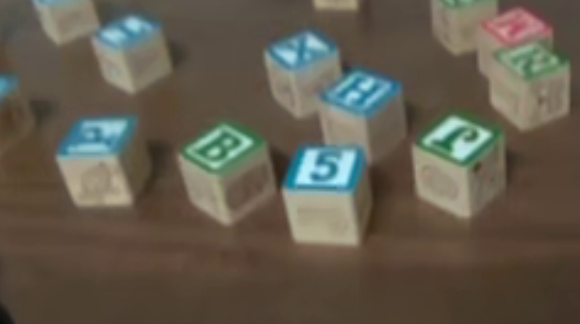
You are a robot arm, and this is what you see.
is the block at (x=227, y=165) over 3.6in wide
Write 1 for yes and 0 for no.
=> 0
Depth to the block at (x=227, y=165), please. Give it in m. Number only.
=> 0.342
